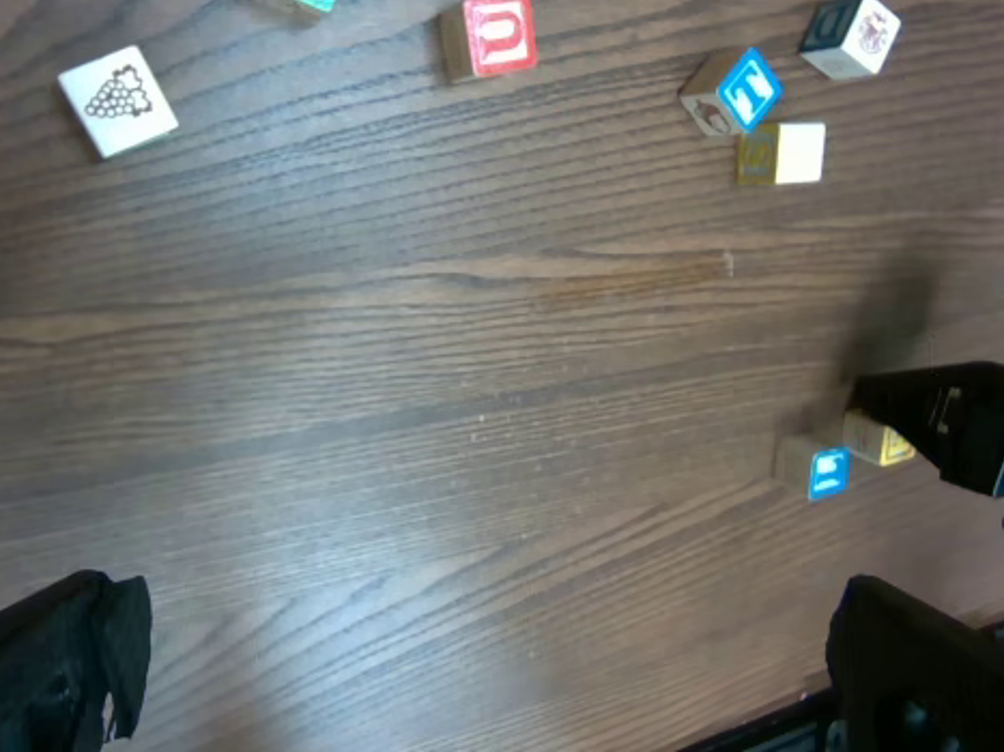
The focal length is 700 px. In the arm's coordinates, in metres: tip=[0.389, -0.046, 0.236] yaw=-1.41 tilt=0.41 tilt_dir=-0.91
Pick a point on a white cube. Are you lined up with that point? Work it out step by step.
White cube: at (852, 33)
Spot straight below the gripper: (264, 310)
Offset right in the picture ≈ 0.294 m
Offset up in the picture ≈ 0.133 m
Picture right, in the arm's axes = (cos(yaw), sin(yaw)) = (cos(-1.41), sin(-1.41)) = (0.160, -0.987)
Picture up, in the arm's axes = (-sin(yaw), cos(yaw)) = (0.987, 0.160)
Move = offset right * picture right + offset up * picture up = 0.294 * (0.160, -0.987) + 0.133 * (0.987, 0.160) = (0.178, -0.269) m
New position = tip + move = (0.389, -0.046) + (0.178, -0.269) = (0.567, -0.315) m
Distance to move = sqrt(0.178^2 + (-0.269)^2) = 0.323 m
Lined up (within 0.02 m)? 0.323 >= 0.02, so no
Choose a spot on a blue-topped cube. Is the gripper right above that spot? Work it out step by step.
Blue-topped cube: at (732, 93)
Spot straight below the gripper: (264, 310)
Offset right in the picture ≈ 0.221 m
Offset up in the picture ≈ 0.100 m
Picture right, in the arm's axes = (cos(yaw), sin(yaw)) = (cos(-1.41), sin(-1.41)) = (0.160, -0.987)
Picture up, in the arm's axes = (-sin(yaw), cos(yaw)) = (0.987, 0.160)
Move = offset right * picture right + offset up * picture up = 0.221 * (0.160, -0.987) + 0.100 * (0.987, 0.160) = (0.134, -0.202) m
New position = tip + move = (0.389, -0.046) + (0.134, -0.202) = (0.523, -0.248) m
Distance to move = sqrt(0.134^2 + (-0.202)^2) = 0.242 m
Lined up (within 0.02 m)? 0.242 >= 0.02, so no
